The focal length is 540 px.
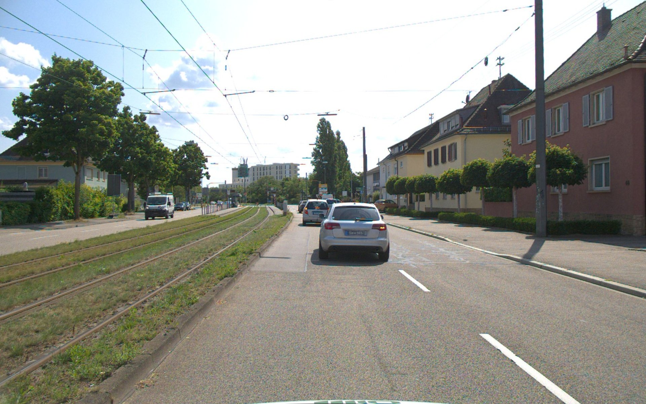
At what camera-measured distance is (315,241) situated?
1999 cm

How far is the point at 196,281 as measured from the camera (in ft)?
33.4

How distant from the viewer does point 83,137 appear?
41.1 meters

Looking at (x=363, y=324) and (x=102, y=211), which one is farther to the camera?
(x=102, y=211)

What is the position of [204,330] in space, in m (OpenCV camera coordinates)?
(-1.46, 1.48, 6.42)

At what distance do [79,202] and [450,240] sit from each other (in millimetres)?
32414

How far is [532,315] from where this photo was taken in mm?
7484

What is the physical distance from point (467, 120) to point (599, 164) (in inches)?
845

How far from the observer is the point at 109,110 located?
43.1 meters

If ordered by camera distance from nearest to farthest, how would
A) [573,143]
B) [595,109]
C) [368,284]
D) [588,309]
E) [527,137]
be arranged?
[588,309], [368,284], [595,109], [573,143], [527,137]

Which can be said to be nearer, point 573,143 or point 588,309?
point 588,309

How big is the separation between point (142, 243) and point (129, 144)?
159ft

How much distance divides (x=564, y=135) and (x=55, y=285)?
82.7ft

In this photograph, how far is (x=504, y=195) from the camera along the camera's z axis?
35564mm

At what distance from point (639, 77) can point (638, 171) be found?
363 centimetres

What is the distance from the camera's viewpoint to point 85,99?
39.4 metres

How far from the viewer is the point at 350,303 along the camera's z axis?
8.16 meters

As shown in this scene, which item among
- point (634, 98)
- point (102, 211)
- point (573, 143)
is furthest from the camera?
point (102, 211)

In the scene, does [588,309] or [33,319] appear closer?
[33,319]

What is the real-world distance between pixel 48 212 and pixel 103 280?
36.6 metres

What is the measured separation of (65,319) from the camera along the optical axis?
706 centimetres

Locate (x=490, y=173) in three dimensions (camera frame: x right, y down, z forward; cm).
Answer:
(849, -123, 2842)

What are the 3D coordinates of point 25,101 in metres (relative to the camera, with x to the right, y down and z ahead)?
(-23.01, -6.99, 41.20)
